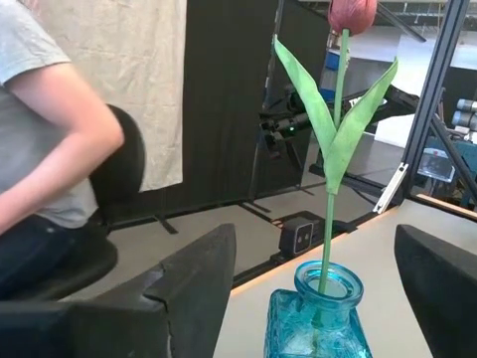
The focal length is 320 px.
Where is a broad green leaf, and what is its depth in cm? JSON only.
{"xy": [358, 117], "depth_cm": 22.2}
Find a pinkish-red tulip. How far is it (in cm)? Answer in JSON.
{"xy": [347, 18], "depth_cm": 22.8}
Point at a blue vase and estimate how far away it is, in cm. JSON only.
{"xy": [313, 326], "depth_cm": 20.6}
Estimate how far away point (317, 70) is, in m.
3.079
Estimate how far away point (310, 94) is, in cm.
22.6
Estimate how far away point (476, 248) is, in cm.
60.6
